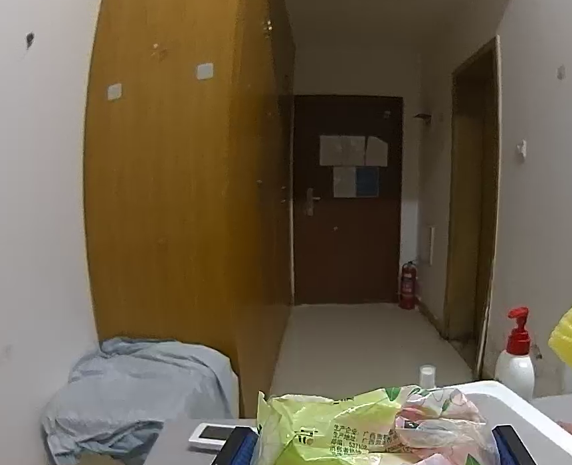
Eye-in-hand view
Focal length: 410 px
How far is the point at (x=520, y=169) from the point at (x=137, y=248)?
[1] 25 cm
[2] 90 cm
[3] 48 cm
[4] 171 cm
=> [4] 171 cm
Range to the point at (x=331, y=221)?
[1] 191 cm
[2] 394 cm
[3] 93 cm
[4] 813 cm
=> [2] 394 cm
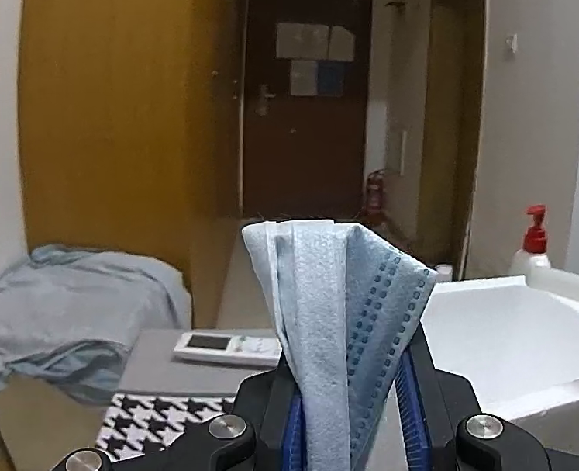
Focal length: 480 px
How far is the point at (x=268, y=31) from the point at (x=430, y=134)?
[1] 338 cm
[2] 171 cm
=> [2] 171 cm
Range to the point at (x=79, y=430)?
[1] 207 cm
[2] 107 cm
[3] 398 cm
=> [2] 107 cm
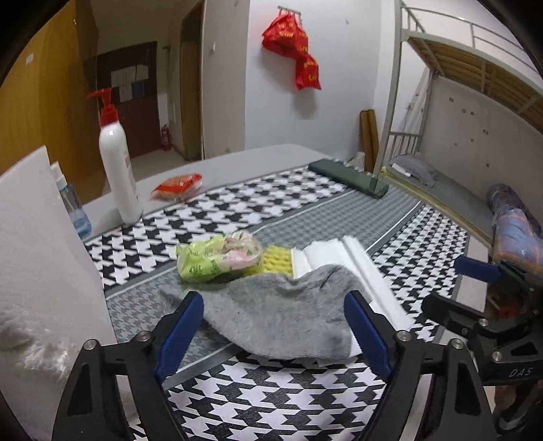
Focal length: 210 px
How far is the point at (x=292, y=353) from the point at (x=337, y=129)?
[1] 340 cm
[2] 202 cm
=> [2] 202 cm
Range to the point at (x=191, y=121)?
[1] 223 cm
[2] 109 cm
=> [1] 223 cm
